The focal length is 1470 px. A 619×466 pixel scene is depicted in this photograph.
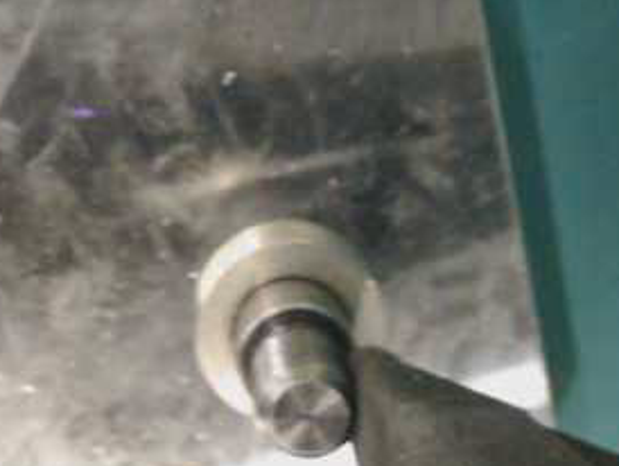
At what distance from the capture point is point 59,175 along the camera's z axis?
0.684ft

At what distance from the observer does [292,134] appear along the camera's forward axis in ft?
0.689

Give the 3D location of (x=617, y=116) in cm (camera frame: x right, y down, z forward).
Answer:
(4.8, -1.8, 23.9)

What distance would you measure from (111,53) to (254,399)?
59mm

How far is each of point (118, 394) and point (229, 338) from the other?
3.5 centimetres

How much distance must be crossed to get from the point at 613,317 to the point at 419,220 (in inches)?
1.96

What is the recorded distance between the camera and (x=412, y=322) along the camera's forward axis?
0.717ft

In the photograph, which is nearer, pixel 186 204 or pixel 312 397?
pixel 312 397

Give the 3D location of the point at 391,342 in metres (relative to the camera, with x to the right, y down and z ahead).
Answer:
(0.012, 0.016, 0.219)

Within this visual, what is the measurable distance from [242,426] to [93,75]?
57 millimetres

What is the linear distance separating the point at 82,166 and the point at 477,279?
0.060 metres

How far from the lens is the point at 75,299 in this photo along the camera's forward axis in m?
0.213

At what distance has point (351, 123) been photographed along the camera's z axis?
8.29 inches

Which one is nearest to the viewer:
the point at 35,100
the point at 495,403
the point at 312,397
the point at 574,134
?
the point at 495,403

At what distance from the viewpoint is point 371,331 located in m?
0.192

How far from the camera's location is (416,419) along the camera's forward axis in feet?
0.416

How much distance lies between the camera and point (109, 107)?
207mm

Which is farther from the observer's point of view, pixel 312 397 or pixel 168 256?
pixel 168 256

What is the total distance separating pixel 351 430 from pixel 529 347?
6.6cm

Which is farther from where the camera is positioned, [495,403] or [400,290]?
[400,290]

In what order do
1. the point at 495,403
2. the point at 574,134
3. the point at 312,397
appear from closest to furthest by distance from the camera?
the point at 495,403 → the point at 312,397 → the point at 574,134

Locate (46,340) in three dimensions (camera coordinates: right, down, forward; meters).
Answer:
(-0.039, 0.016, 0.214)

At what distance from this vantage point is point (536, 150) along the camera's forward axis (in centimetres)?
23.9
